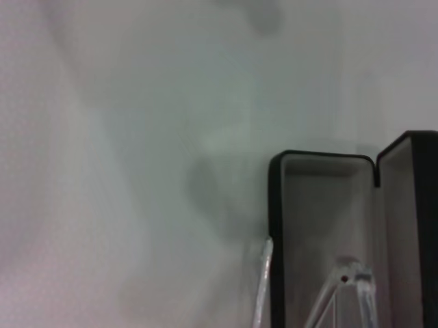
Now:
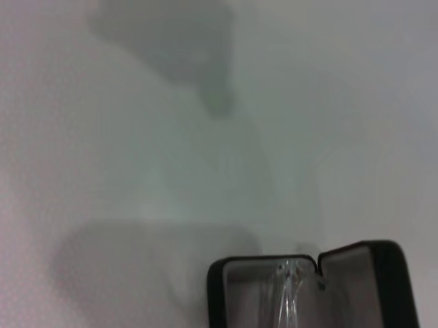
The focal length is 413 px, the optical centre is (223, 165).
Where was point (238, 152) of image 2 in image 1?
[299, 64]
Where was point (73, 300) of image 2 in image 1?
[160, 190]
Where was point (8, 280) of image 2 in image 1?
[110, 174]
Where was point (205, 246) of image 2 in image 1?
[267, 150]
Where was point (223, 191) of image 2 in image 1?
[284, 102]
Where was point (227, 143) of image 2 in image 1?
[288, 57]
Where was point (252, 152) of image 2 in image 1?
[314, 63]
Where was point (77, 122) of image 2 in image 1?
[152, 47]
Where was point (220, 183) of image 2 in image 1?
[281, 94]
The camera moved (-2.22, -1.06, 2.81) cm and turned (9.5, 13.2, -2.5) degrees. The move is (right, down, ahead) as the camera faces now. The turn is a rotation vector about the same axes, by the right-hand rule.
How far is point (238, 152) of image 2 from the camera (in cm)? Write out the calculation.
Same point in image 1: (299, 64)
Lens distortion: small
Without the rotation = (299, 64) rotated by (-9.5, -13.2, 2.5) degrees = (205, 137)
Shift in x = 205 - 238 = -33 px
Pixels from centre = 205 - 223 = -18 px
Depth = (focal length * move right - pixels from centre * move ahead) / shift = (413 * (-2.22) - (-18) * 2.81) / (-33) = (-916.86 - (-50.58)) / (-33) = -866.28 / (-33) = 26.3 cm
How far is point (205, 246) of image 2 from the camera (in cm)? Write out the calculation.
Same point in image 1: (267, 150)
Lens distortion: small
Without the rotation = (267, 150) rotated by (-9.5, -13.2, 2.5) degrees = (170, 219)
Shift in x = 170 - 205 = -35 px
Pixels from centre = 170 - 223 = -53 px
Depth = (focal length * move right - pixels from centre * move ahead) / shift = (413 * (-2.22) - (-53) * 2.81) / (-35) = (-916.86 - (-148.93)) / (-35) = -767.93 / (-35) = 21.9 cm
